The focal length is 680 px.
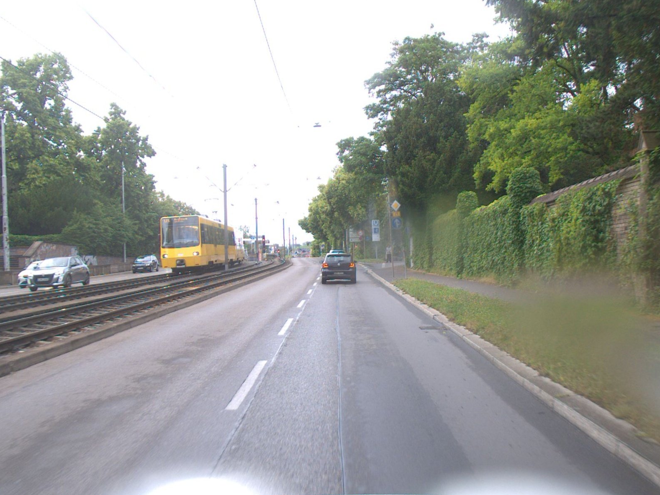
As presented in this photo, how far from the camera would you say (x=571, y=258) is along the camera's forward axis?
17157 millimetres

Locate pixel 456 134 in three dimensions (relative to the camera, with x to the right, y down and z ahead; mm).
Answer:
(7274, -6175, 38519)

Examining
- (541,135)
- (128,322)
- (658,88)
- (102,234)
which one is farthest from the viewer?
(102,234)

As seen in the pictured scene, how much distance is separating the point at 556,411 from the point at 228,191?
4368 centimetres

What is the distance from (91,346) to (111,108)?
226ft

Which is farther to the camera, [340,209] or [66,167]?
[340,209]

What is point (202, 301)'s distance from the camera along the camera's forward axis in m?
21.0

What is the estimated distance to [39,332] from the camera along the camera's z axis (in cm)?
1404

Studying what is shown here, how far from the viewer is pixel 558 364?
309 inches

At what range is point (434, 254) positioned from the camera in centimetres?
3736

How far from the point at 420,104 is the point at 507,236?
21.1 metres

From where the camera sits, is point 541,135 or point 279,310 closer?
point 279,310

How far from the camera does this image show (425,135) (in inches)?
1589

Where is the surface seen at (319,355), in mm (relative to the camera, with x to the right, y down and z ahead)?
(-163, 1567, 10270)

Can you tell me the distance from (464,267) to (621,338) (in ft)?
65.9

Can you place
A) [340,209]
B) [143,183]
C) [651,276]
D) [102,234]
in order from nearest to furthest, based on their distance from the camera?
[651,276], [102,234], [143,183], [340,209]

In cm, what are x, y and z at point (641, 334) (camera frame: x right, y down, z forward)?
(474, 126, 1009)

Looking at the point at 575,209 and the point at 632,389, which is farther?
the point at 575,209

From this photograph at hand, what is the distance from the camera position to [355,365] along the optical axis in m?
9.39

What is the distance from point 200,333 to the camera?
522 inches

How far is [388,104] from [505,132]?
22.1m

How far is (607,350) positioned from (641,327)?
327 centimetres

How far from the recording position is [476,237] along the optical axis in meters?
27.2
